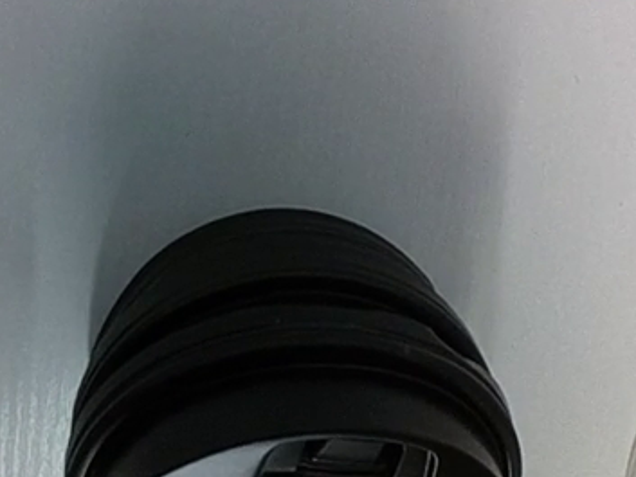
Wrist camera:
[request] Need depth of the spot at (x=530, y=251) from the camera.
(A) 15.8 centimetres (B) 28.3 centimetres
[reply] A
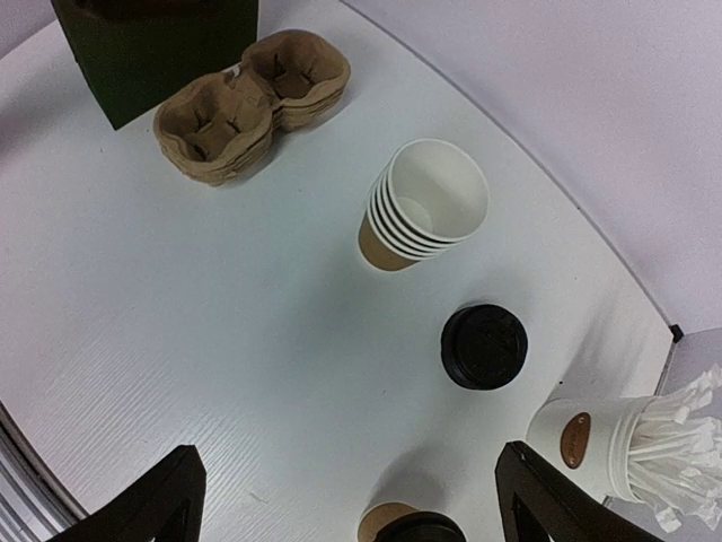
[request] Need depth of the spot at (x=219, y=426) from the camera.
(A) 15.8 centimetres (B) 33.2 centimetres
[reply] B
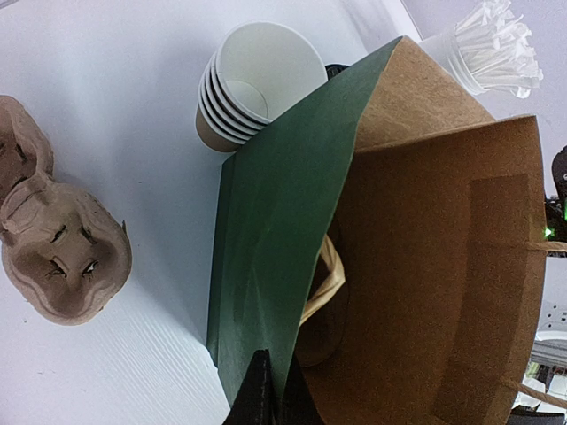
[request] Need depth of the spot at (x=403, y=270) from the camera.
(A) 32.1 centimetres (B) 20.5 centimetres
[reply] B
